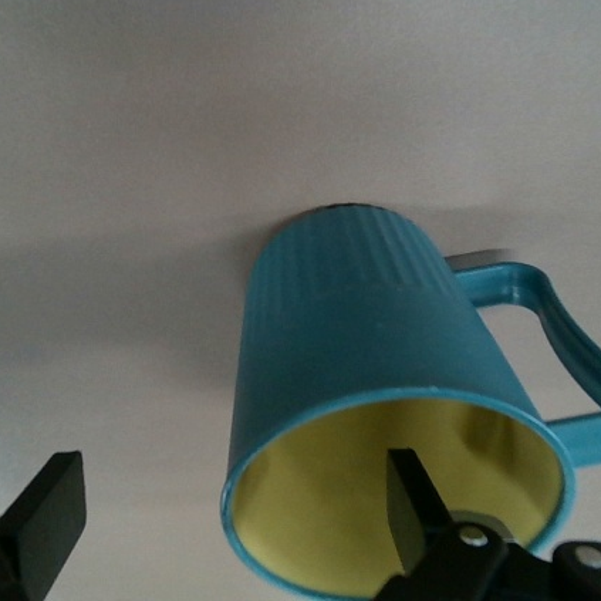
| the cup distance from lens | 19 cm. |
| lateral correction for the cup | Right. |
